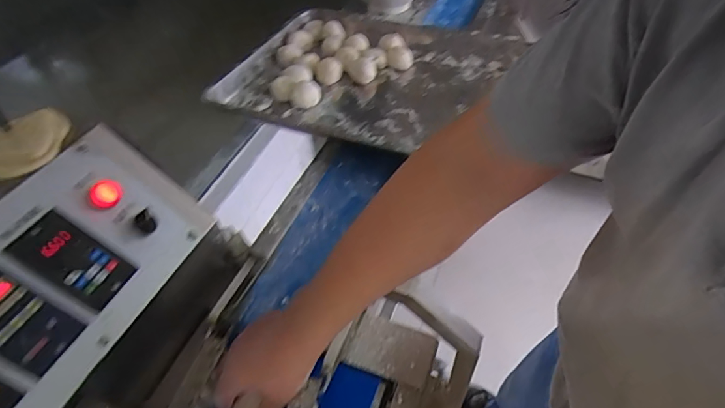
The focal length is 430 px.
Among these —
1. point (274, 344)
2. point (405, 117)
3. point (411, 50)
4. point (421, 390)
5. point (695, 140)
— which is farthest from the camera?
point (411, 50)

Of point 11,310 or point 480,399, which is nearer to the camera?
point 11,310

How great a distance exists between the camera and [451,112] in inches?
30.35

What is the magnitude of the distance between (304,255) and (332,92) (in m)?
0.366

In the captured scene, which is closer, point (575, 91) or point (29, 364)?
point (575, 91)

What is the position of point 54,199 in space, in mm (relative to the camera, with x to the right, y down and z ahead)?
(-310, -4, 438)

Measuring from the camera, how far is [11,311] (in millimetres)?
394

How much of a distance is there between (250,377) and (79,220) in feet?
0.791

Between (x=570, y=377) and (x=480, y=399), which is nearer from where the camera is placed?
(x=570, y=377)

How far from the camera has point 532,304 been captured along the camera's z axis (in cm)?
135.7

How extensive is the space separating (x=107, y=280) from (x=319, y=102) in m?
0.467

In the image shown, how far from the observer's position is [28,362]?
0.393 meters

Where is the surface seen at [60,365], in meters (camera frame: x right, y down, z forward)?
(-0.281, 0.150, 0.407)

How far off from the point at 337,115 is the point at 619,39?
1.815 feet

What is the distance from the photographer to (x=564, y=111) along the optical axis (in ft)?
0.941

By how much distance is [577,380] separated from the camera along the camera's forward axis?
0.351 metres

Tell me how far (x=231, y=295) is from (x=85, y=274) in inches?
6.59

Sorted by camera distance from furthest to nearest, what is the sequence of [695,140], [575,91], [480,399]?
[480,399], [575,91], [695,140]

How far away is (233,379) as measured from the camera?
16.65 inches

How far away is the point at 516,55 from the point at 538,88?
0.614 m

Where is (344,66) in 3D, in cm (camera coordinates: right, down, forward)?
(-3.5, -26.8, 83.3)

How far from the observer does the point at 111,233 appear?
465 millimetres

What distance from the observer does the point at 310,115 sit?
2.546 feet
